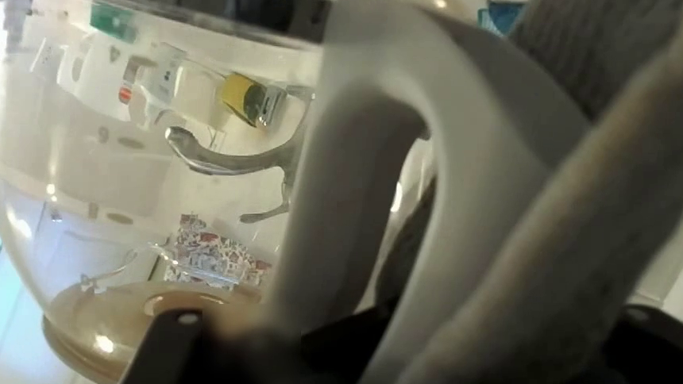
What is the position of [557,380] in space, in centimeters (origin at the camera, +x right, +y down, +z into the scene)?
(3.4, 3.0, 9.3)

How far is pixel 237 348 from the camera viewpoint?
11.7 centimetres

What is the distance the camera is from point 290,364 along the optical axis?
11.0cm

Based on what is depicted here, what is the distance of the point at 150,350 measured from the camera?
112 mm

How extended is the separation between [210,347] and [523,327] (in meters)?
0.062

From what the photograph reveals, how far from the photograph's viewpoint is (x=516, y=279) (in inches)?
3.37

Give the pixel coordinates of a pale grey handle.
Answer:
(339, 171)

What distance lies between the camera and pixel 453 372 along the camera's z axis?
0.090 m

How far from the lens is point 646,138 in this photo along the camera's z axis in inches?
3.14

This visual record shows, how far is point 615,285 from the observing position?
88mm

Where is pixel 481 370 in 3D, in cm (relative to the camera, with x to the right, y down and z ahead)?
(2.1, 2.7, 8.9)

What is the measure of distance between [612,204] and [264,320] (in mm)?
80

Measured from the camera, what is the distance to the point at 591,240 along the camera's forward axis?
0.272ft
